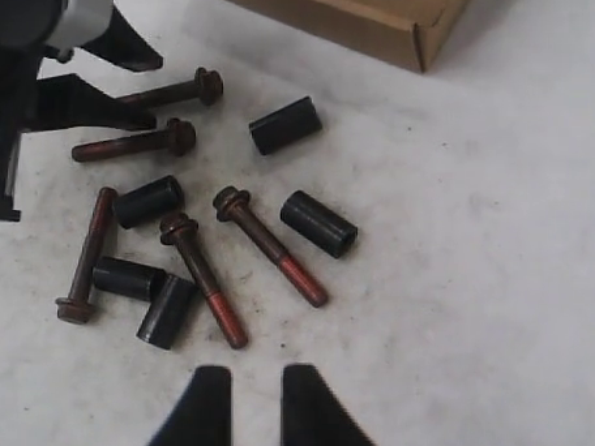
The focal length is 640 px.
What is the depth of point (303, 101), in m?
0.313
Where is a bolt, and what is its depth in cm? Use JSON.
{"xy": [231, 202], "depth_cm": 30.9}
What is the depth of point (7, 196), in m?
0.263
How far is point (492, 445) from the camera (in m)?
0.258
